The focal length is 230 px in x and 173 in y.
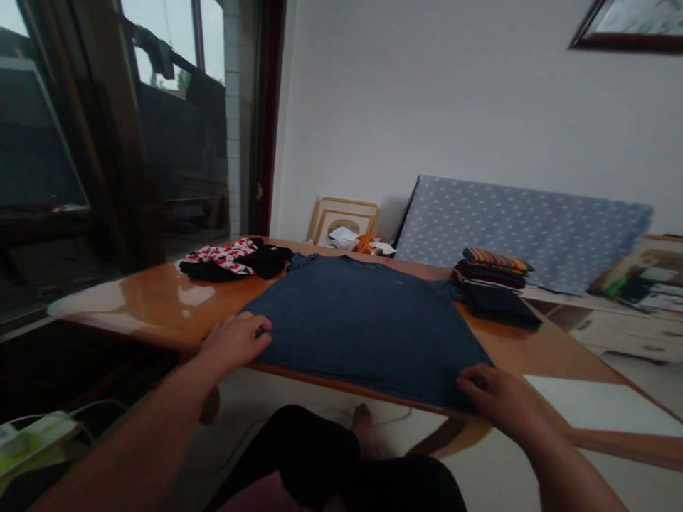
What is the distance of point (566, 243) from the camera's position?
150.4 cm

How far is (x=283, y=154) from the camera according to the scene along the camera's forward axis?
5.081 ft

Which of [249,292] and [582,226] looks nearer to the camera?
[249,292]

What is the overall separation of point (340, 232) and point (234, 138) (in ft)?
3.301

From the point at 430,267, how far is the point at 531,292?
114.8 cm

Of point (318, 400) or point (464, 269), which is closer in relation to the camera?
point (464, 269)

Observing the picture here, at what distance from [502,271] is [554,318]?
133.4 cm

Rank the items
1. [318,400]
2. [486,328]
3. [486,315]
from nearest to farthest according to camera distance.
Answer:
[486,328] → [486,315] → [318,400]

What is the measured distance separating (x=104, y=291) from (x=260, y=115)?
54.72 inches

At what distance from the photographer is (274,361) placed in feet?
1.260

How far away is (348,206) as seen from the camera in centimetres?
171.7

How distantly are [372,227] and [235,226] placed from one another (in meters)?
1.019

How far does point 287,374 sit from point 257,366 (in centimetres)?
5.6

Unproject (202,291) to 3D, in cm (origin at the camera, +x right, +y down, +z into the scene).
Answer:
(-37.4, 12.8, 58.3)

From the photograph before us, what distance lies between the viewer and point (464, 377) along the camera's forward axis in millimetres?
377

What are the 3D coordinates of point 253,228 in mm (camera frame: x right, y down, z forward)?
(-651, -265, 1638)

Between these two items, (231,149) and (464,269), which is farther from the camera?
(231,149)

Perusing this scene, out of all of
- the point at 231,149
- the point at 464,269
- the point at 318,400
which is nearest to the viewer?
the point at 464,269

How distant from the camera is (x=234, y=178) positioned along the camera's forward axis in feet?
4.874

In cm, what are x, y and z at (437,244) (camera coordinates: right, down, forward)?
(64.4, -10.4, 157.2)

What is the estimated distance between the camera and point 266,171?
1.448 metres

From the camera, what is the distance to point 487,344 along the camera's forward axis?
0.522 meters

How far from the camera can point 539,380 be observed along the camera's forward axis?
1.250ft
